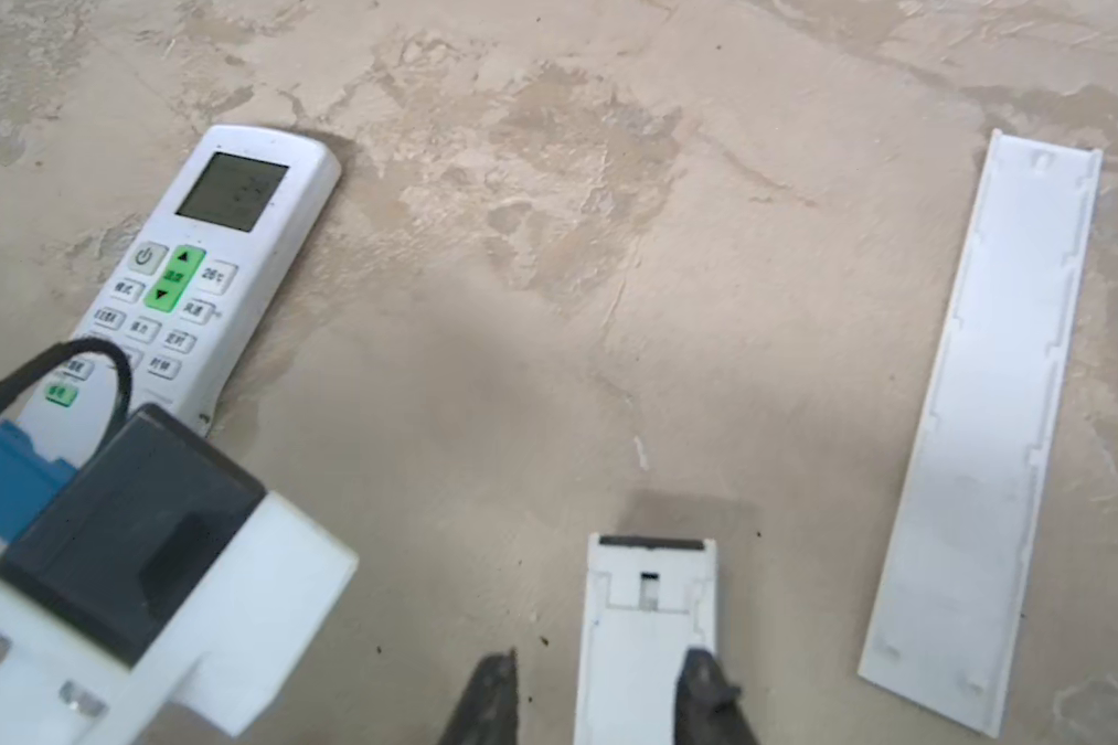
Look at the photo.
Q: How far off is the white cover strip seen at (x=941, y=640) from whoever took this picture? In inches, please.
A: Approximately 6.7 inches.
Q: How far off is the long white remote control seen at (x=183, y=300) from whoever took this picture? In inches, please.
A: Approximately 9.4 inches.
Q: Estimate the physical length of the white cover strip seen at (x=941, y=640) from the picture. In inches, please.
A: close to 5.9 inches
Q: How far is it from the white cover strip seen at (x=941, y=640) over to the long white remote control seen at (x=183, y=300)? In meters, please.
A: Roughly 0.232 meters in a straight line.
